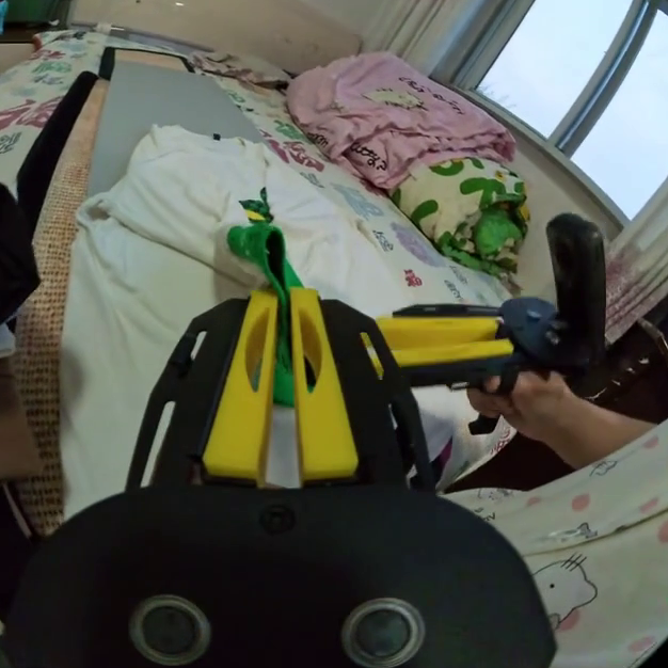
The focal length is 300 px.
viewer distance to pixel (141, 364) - 275 mm
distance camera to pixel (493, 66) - 1478 mm
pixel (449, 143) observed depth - 1066 mm
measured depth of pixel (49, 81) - 416 mm
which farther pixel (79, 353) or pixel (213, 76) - Pixel (213, 76)
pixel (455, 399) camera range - 567 mm
